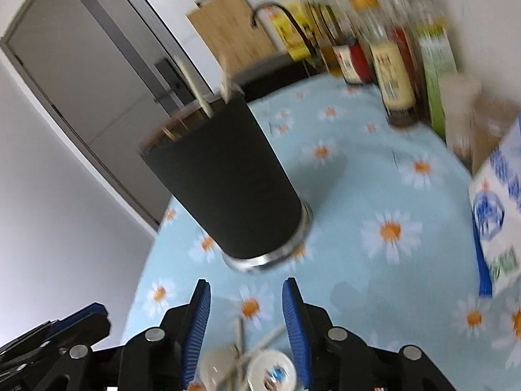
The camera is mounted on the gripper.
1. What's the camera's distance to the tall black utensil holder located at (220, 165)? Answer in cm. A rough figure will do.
roughly 20 centimeters
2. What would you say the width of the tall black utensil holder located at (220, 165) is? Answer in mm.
roughly 96 millimeters
